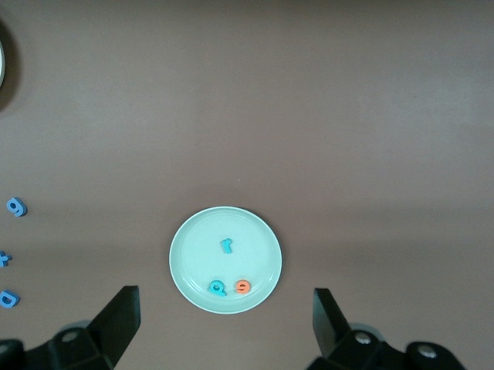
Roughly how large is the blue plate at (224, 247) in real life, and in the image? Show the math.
Actual span ≈ 19.9 cm
Opposite edges: (169, 260), (281, 260)
Span in pixels = 281 - 169 = 112 px
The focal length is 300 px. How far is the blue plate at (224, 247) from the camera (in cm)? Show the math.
Distance from the camera = focal length · actual span / span in pixels = 300 · 19.9 / 112 = 53.3 cm
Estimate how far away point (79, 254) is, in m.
0.558
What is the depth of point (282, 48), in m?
0.496
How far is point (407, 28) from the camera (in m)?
0.486
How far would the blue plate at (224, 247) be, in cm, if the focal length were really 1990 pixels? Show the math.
Distance from the camera = focal length · actual span / span in pixels = 1990 · 19.9 / 112 = 353.6 cm
